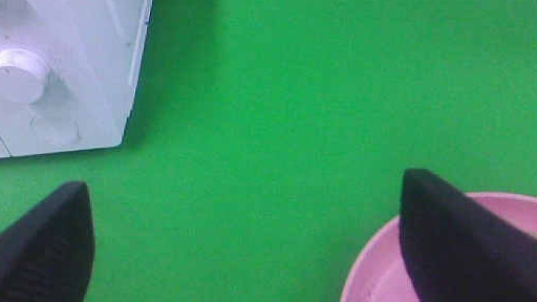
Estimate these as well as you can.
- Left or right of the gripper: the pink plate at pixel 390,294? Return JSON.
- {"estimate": "right"}
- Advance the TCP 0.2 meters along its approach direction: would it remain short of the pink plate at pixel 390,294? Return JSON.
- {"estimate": false}
